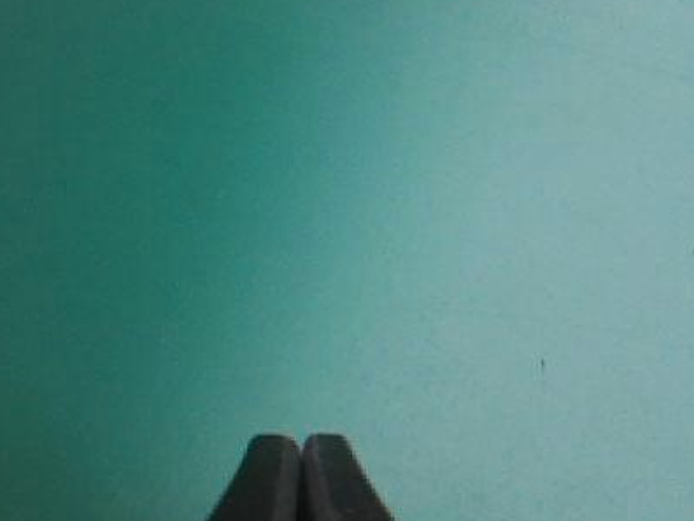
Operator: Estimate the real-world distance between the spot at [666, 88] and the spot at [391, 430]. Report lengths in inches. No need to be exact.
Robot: approximately 9 inches
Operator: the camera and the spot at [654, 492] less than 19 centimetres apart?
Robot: nope
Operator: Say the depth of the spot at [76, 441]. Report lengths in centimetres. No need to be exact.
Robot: approximately 39 centimetres
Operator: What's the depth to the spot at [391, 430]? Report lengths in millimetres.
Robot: approximately 384 millimetres
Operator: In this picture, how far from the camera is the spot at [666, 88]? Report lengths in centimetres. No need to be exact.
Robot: approximately 44 centimetres
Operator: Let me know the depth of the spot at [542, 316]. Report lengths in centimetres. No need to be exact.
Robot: approximately 40 centimetres
